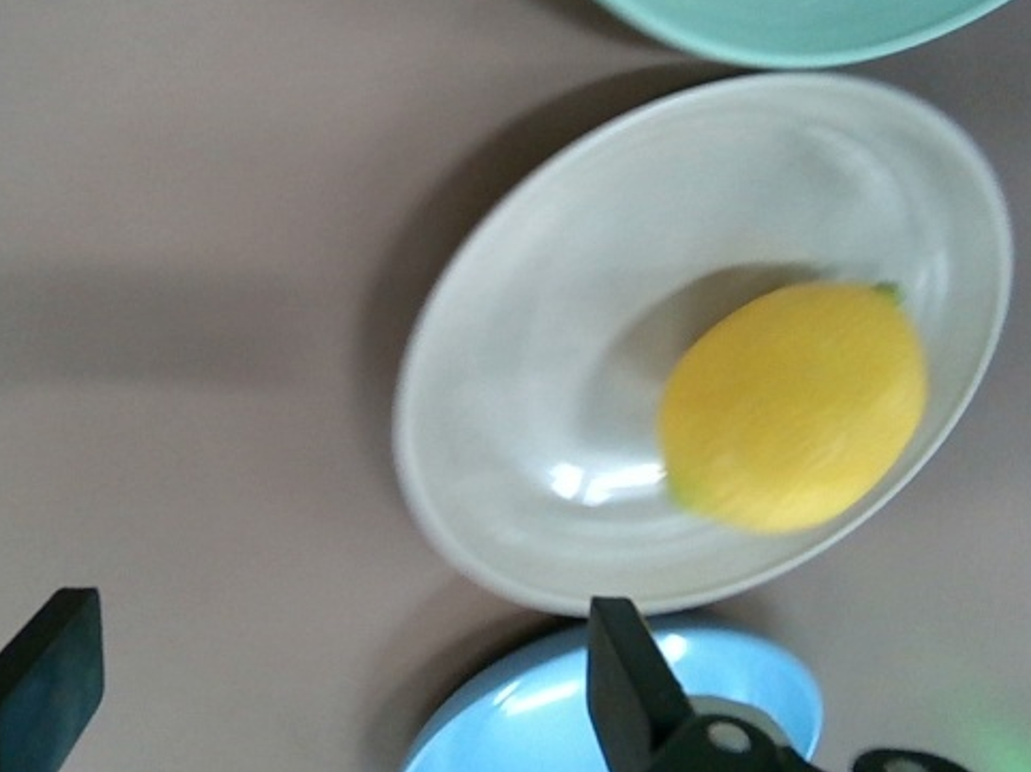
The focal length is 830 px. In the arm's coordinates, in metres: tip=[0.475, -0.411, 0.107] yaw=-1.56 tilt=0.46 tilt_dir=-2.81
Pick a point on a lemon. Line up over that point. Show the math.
Lemon: pixel (792, 407)
Spot straight below the gripper: (309, 357)
Offset right in the image ≈ 0.139 m
Offset up in the image ≈ -0.010 m
Image right, in the arm's axes = (cos(yaw), sin(yaw)) = (cos(-1.56), sin(-1.56)) = (0.011, -1.000)
Image up, in the arm's axes = (-sin(yaw), cos(yaw)) = (1.000, 0.011)
Move = offset right × image right + offset up × image up = 0.139 × (0.011, -1.000) + (-0.010) × (1.000, 0.011) = (-0.008, -0.139) m
Goal = tip + move = (0.475, -0.411) + (-0.008, -0.139) = (0.467, -0.550) m
Distance to move = √((-0.008)² + (-0.139)²) = 0.139 m
Lined up already (within 0.02 m)? 0.139 ≥ 0.02, so no
